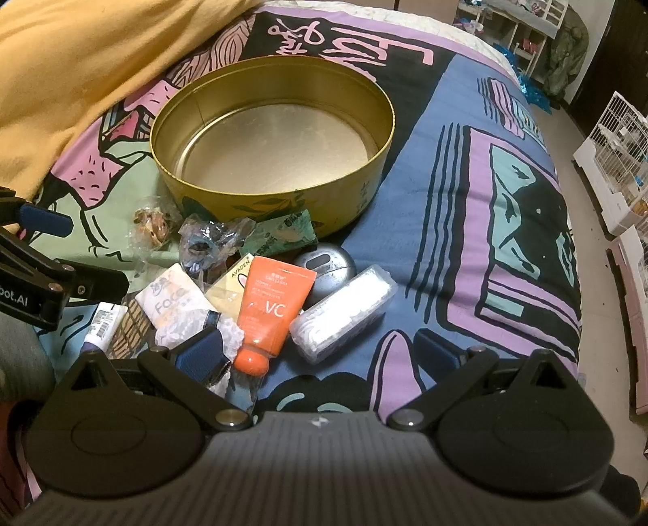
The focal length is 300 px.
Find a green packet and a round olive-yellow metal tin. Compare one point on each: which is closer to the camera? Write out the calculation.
Green packet: at (288, 232), depth: about 25.7 cm
Round olive-yellow metal tin: at (329, 86), depth: about 38.2 cm
Compare the depths: 25.7 < 38.2
Closer to the camera: green packet
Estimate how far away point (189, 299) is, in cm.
24.3
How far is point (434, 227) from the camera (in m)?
0.312
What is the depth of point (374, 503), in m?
0.034
